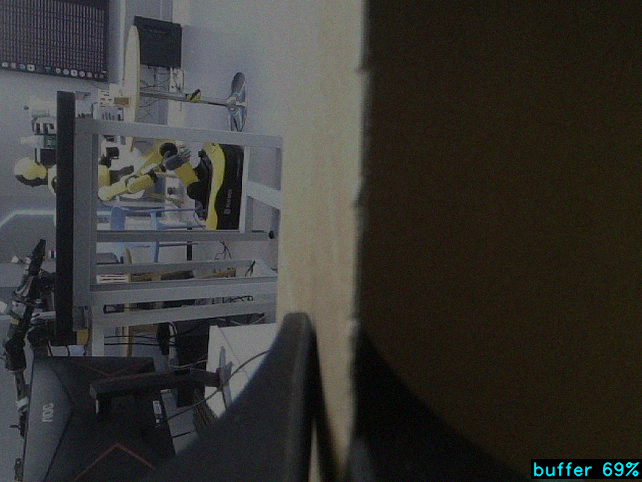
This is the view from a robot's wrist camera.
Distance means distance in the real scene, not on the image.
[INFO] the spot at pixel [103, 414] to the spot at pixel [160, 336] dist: 3.3 ft
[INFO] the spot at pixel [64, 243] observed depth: 5.3 ft
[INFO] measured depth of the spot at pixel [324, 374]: 0.3 ft
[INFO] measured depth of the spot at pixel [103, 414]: 4.9 ft
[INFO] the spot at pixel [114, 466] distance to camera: 4.4 ft
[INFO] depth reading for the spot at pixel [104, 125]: 5.3 ft
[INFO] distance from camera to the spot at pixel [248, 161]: 10.5 ft
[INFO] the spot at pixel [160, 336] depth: 8.2 ft
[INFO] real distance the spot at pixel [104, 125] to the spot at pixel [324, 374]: 5.6 ft
